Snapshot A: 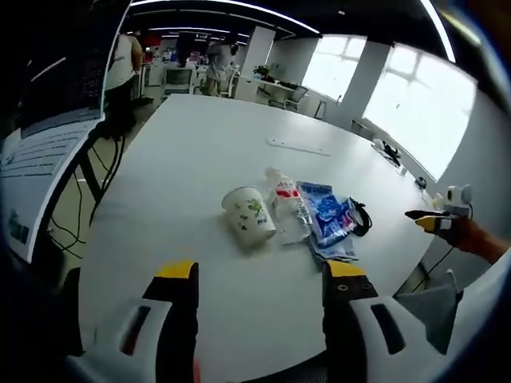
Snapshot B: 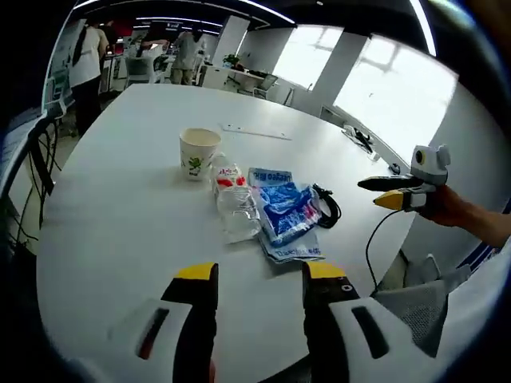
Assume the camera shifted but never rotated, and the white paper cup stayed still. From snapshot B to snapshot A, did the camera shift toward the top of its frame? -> yes
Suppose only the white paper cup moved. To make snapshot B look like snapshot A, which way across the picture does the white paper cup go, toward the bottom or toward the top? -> toward the bottom
